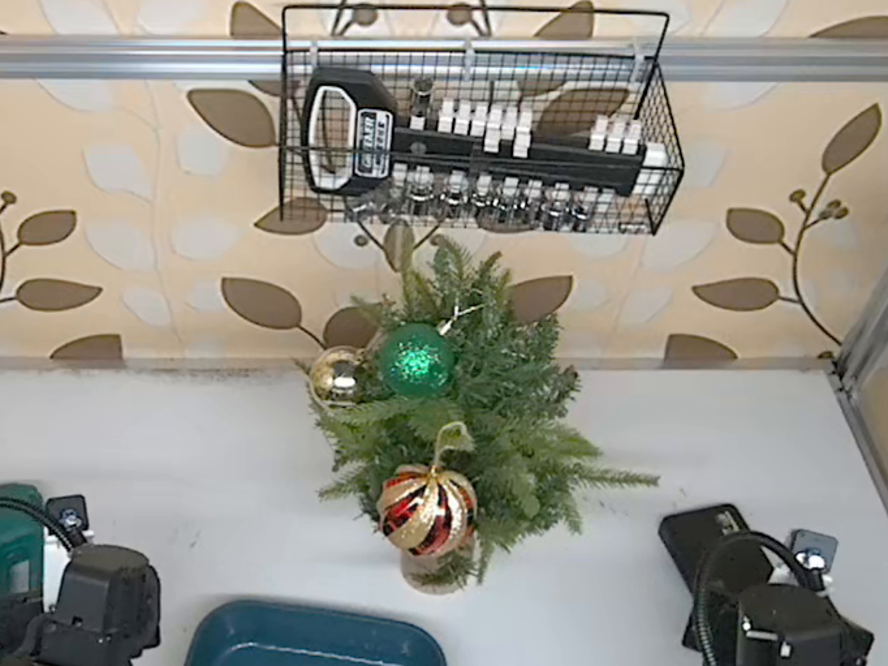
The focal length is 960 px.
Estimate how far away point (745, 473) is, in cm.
112.4
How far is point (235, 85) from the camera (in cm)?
98.2
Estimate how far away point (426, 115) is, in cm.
84.0
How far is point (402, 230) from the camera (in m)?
1.12
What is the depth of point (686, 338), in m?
1.25
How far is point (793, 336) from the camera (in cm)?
124.0
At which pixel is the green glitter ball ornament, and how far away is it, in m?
(418, 360), 0.718 m
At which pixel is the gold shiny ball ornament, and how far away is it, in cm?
(339, 377), 79.9 cm
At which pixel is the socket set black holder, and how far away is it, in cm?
(353, 140), 86.8 cm
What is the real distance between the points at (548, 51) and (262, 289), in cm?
43.6
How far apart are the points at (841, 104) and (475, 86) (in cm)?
39.1
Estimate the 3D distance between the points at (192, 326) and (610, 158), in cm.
58.5
